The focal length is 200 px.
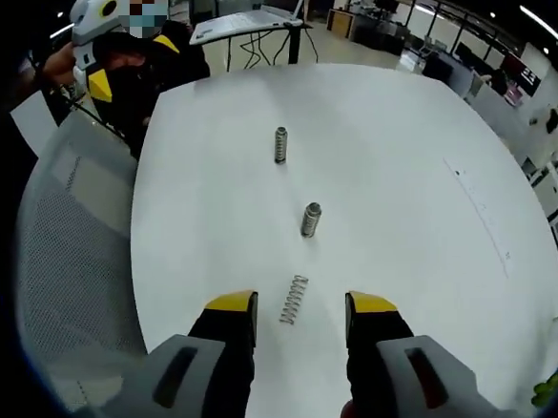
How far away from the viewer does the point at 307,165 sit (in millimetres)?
282

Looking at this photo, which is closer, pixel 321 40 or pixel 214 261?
pixel 214 261

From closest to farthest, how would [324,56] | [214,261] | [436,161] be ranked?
[214,261] → [436,161] → [324,56]

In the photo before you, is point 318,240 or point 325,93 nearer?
point 318,240

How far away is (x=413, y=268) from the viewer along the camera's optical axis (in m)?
0.205

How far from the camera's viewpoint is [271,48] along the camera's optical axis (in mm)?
2586

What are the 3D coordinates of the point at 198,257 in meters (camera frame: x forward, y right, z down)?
(0.217, -0.094, 0.055)

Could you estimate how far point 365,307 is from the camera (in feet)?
0.272

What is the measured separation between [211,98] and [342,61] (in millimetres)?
3087

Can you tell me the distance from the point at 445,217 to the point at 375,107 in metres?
0.284

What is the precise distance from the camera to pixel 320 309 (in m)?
0.189

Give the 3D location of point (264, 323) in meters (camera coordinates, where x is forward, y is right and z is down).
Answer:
(0.182, -0.017, 0.117)

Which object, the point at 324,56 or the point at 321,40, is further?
the point at 321,40

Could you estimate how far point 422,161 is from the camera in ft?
0.971

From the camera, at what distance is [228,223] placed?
0.782ft

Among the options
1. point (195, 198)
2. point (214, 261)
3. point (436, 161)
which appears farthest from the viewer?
point (436, 161)

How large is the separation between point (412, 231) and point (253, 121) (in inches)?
12.27

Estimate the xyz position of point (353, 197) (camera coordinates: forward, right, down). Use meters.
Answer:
(0.256, 0.099, -0.016)

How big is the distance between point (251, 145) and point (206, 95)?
222 millimetres

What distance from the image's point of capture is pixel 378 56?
285.6 centimetres

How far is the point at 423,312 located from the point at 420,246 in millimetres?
89

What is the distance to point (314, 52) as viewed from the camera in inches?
98.25

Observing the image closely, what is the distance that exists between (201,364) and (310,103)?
423mm
